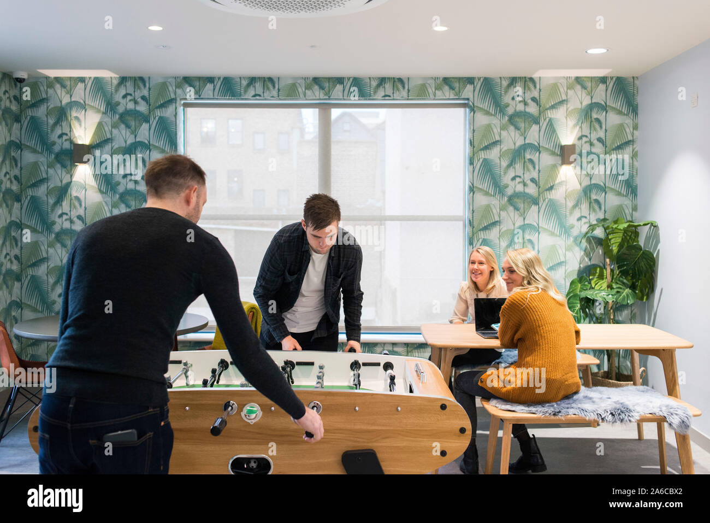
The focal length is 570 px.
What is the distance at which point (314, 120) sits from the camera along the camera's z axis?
16.4 feet

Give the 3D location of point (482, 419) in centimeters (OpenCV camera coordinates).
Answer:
(99, 122, 440)

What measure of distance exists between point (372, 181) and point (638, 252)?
2246 millimetres

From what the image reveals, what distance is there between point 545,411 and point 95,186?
4143 mm

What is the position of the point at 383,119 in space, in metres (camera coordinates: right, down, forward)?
(0.25, -1.25, 4.99)

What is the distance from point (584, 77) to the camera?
4.87 meters

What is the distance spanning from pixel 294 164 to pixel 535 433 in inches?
116

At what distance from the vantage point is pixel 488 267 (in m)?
4.13

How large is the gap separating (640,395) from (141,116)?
4.37 meters

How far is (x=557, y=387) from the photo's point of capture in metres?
2.82

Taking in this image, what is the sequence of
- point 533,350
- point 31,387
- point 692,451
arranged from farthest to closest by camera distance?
point 31,387
point 692,451
point 533,350

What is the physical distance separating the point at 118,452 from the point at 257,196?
3791 mm

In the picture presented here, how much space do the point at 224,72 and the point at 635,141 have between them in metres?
3.56

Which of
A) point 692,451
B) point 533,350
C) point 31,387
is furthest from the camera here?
point 31,387

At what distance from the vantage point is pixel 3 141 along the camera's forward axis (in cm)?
479

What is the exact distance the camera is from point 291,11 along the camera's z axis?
2641mm

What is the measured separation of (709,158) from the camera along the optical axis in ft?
12.4

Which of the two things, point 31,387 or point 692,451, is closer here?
point 692,451

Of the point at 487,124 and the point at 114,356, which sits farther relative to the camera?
the point at 487,124

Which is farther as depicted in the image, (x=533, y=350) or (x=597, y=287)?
(x=597, y=287)

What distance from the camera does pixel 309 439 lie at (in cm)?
171

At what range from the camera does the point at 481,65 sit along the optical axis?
4.50 metres

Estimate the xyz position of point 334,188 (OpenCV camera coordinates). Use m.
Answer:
(-0.18, -0.64, 5.02)
